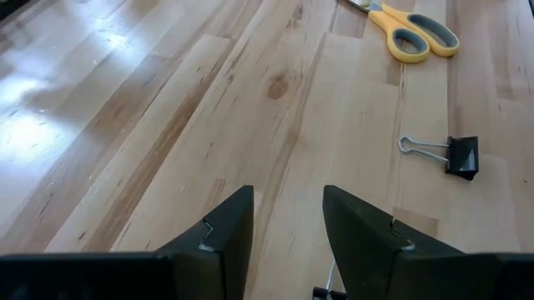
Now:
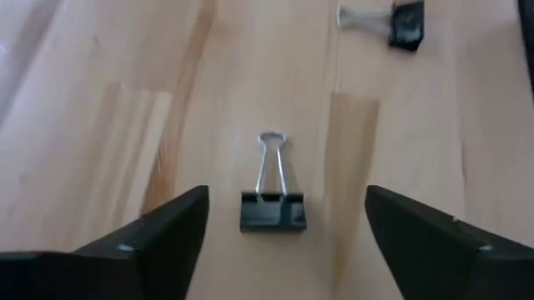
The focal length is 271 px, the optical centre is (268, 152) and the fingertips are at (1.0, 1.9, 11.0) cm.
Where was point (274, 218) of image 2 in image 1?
out of view
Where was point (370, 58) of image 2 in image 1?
[429, 182]
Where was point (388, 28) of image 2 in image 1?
[445, 157]
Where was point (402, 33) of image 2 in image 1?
[458, 163]
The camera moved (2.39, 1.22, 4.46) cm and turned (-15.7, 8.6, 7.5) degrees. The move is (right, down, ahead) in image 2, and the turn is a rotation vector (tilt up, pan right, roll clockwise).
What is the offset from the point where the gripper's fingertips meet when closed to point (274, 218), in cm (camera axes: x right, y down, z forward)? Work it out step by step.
Match in image 1: out of view, so can't triangulate
Depth by eye ≈ 14.0 cm
Right of the camera = (x - centre x) · depth / focal length = (274 - 268) · 14.0 / 271 = 0.3 cm
Down from the camera = (y - centre y) · depth / focal length = (218 - 152) · 14.0 / 271 = 3.4 cm
From the fingertips = (right, down, depth) - fingertips = (0.3, 3.4, 14.0) - (1.0, 1.9, 11.0) = (-0.7, 1.5, 3.0) cm
Would closing now pinch that exact spot? no
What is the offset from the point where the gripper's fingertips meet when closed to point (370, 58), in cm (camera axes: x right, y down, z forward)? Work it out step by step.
Match in image 1: (429, 182)
Lens distortion: small
With the camera's turn undone = (429, 182) rotated by (15.7, -8.6, -7.5) degrees = (378, 90)
Parallax in y = 90 - 58 = 32 px
Pixels from centre = 90 - 152 = -62 px
Depth = (focal length · move down - pixels from centre · move ahead) / parallax = (271 · 1.22 - (-62) · 4.46) / 32 = (330.62 - (-276.52)) / 32 = 607.14 / 32 = 19.0 cm
Right of the camera = (x - centre x) · depth / focal length = (370 - 268) · 19.0 / 271 = 7.2 cm
Down from the camera = (y - centre y) · depth / focal length = (58 - 152) · 19.0 / 271 = -6.6 cm
From the fingertips = (right, down, depth) - fingertips = (7.2, -6.6, 19.0) - (1.0, 1.9, 11.0) = (6.2, -8.5, 8.0) cm
Would closing now pinch that exact spot? no
